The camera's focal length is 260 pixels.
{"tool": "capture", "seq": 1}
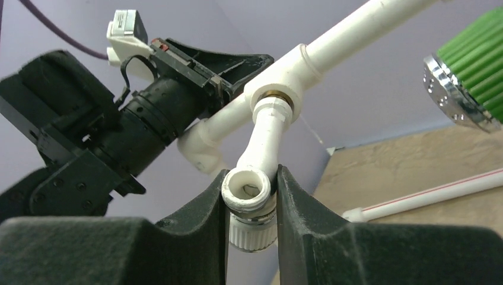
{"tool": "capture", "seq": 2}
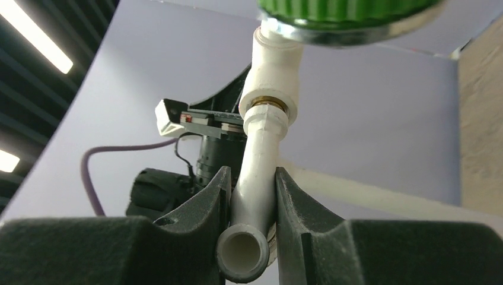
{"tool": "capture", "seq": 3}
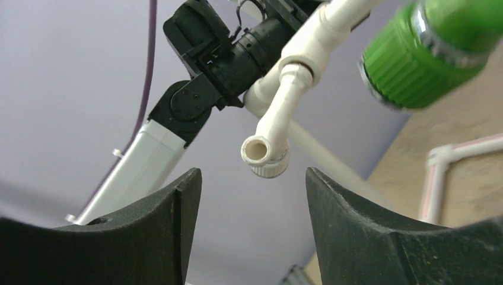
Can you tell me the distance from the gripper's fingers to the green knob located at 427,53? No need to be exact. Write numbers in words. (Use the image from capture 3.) Four inches
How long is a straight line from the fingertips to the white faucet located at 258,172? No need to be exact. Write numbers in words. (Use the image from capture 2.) One inch
